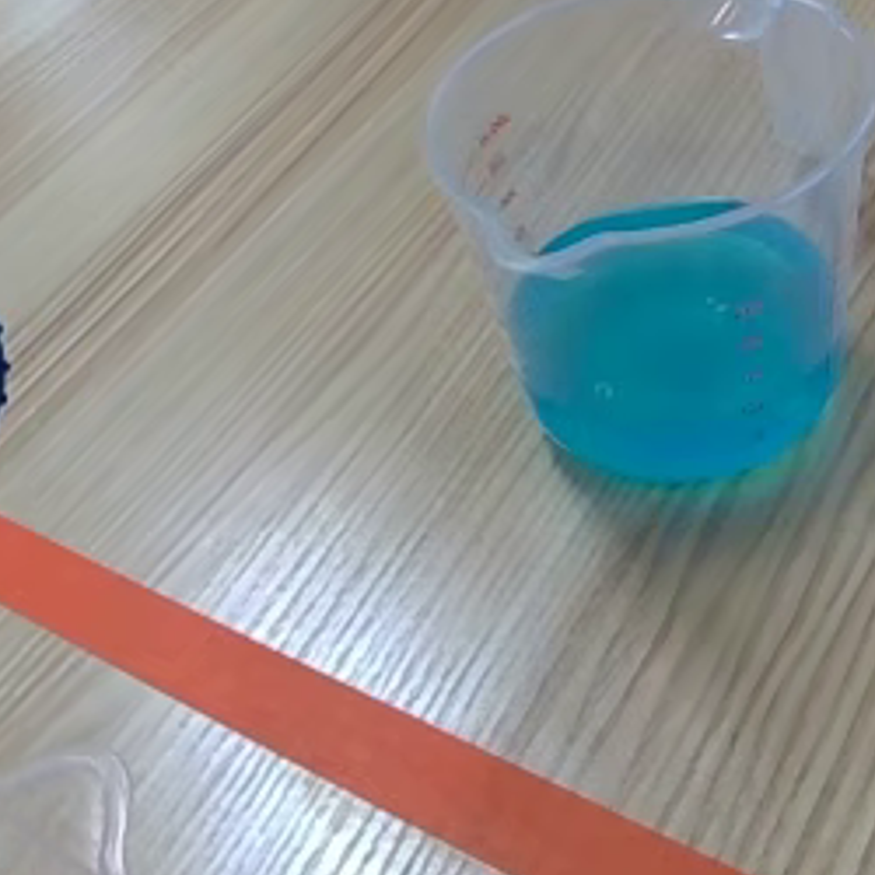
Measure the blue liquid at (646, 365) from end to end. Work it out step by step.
Actual span ≈ 6.8 cm
Edges: (525, 390), (833, 327)
Span in pixels = √((833 - 525)² + (390 - 327)²) = 314 px
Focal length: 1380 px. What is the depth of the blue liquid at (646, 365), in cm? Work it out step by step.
Depth = focal length · actual span / span in pixels = 1380 · 6.8 / 314 = 29.9 cm
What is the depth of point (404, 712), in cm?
28.5
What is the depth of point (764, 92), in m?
0.320
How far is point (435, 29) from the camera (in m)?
0.489
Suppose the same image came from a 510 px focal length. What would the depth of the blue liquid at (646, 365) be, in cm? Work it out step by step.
Depth = focal length · actual span / span in pixels = 510 · 6.8 / 314 = 11.0 cm
